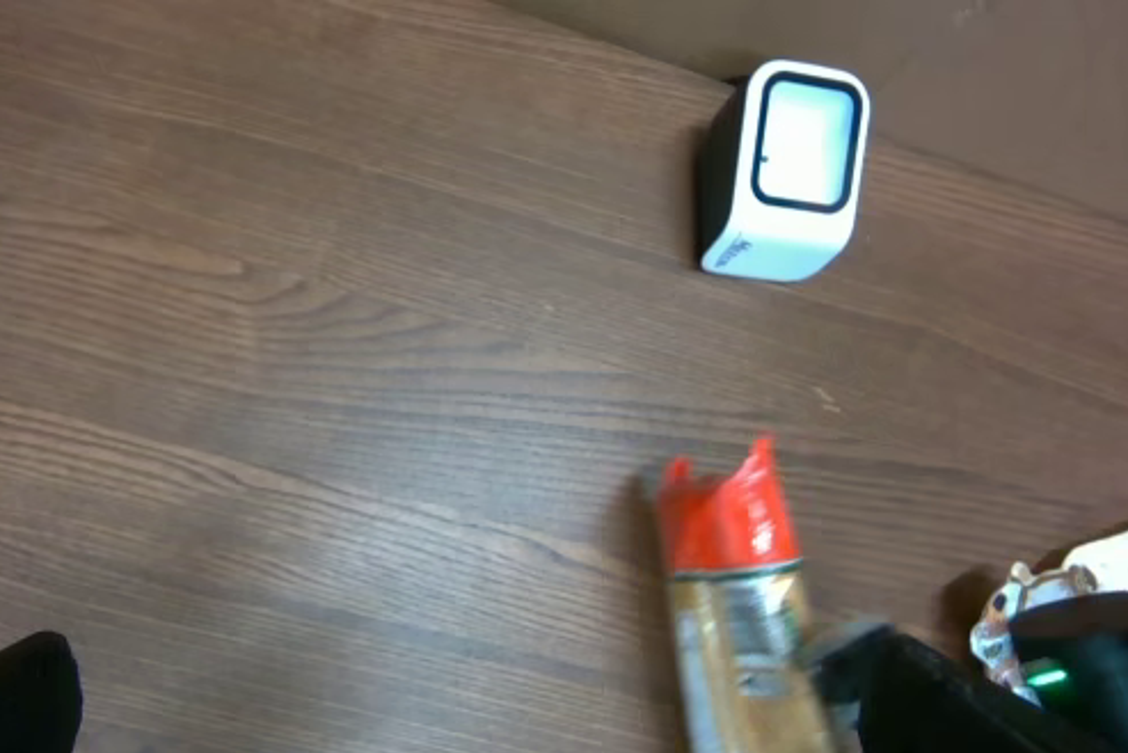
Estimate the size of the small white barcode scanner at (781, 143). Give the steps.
True span: about 13.7 cm
Edges: (764, 277), (793, 62)
Span in pixels = sqrt((793 - 764)^2 + (277 - 62)^2) = 217 px
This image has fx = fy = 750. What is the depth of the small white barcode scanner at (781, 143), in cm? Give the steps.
Distance = focal length * true span / span in pixels = 750 * 13.7 / 217 = 47.4 cm
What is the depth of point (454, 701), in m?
0.433
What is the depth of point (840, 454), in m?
0.520
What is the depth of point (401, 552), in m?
0.446
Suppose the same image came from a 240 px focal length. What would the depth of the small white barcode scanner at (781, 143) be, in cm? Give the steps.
Distance = focal length * true span / span in pixels = 240 * 13.7 / 217 = 15.2 cm
